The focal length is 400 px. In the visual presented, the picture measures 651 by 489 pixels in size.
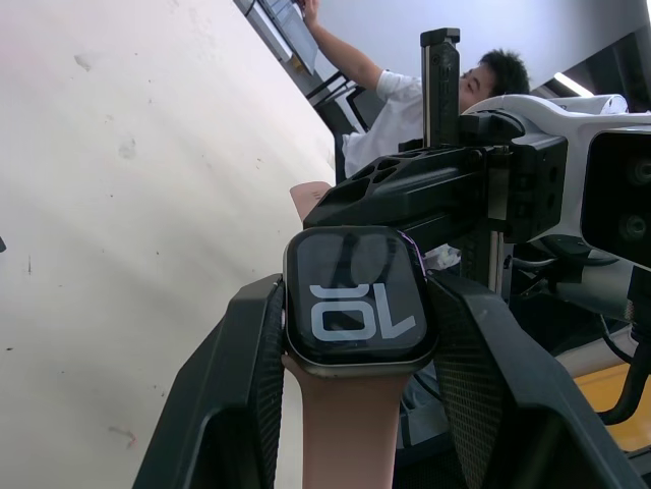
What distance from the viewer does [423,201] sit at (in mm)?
120

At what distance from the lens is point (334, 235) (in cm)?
10.3

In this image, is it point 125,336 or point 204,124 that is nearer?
point 125,336

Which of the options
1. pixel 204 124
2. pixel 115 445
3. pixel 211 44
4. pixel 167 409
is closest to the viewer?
pixel 167 409

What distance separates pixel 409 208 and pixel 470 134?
0.190ft

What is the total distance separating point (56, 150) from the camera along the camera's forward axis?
17.4 centimetres

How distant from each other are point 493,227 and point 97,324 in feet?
0.500

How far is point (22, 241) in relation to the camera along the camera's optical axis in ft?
0.467

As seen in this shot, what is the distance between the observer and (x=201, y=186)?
0.840ft

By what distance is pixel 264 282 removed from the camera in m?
0.095

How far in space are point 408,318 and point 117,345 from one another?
120mm

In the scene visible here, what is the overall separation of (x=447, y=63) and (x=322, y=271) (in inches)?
3.80

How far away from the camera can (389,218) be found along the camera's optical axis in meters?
0.113

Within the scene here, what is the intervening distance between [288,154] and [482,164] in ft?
1.015

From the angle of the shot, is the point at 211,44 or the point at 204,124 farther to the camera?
the point at 211,44

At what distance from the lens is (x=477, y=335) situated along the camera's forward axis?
6.8cm

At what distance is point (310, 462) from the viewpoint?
0.309 ft

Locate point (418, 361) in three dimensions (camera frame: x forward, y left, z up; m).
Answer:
(0.082, -0.020, -0.024)

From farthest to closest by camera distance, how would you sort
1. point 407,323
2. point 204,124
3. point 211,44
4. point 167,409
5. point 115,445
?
point 211,44 > point 204,124 > point 115,445 > point 407,323 > point 167,409

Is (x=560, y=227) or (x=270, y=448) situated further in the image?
(x=560, y=227)

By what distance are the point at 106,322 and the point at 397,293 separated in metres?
0.120

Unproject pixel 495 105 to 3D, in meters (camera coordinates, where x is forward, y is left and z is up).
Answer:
(0.163, -0.071, 0.058)

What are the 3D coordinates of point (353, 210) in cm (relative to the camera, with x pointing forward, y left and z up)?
(10.8, -0.8, 0.9)
